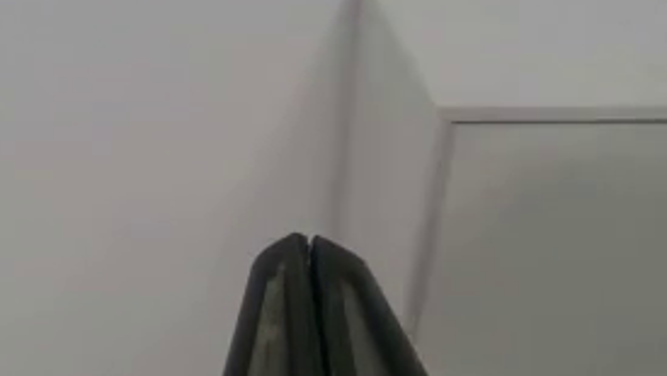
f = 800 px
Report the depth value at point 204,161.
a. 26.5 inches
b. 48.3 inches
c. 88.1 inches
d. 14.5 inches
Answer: a
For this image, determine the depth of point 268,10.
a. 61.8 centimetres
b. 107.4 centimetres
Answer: a
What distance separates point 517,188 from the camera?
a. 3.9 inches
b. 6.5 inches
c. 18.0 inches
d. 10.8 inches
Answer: c
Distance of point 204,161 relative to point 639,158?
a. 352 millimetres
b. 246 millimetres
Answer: a
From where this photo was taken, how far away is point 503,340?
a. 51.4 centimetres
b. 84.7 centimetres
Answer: a
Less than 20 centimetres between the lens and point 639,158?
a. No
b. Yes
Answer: a
